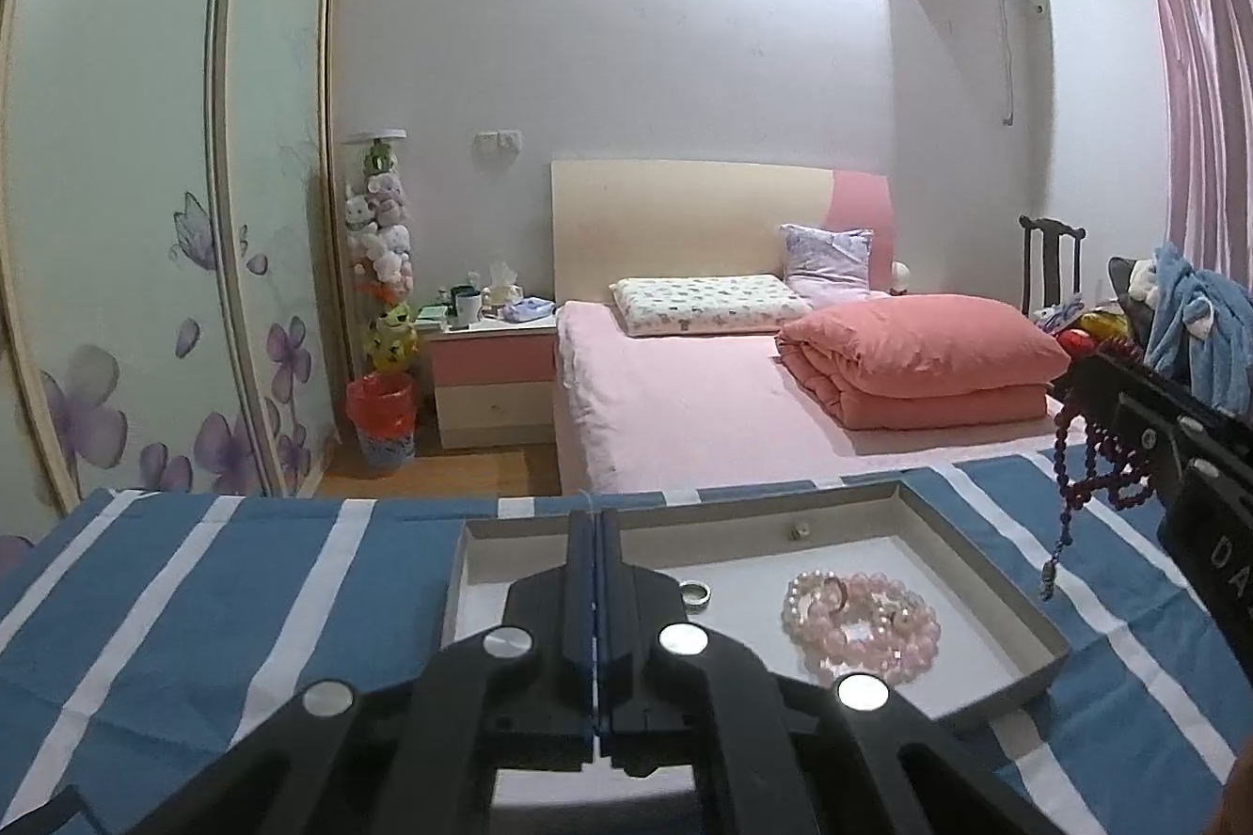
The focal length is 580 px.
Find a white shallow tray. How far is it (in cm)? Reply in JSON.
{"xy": [1004, 653], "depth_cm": 25.5}
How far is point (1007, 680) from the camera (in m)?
0.235
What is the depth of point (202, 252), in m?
1.195
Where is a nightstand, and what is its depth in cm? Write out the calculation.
Position in the image: (491, 369)
Edges: (488, 319), (497, 445)
Size in the image = √((497 − 488)² + (445 − 319)²) = 126 px
Physical size ≈ 47.2 cm
Distance from the camera = focal length × physical size ÷ size in the image = 580 × 47.2 ÷ 126 = 217.3 cm
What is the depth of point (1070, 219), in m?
2.161
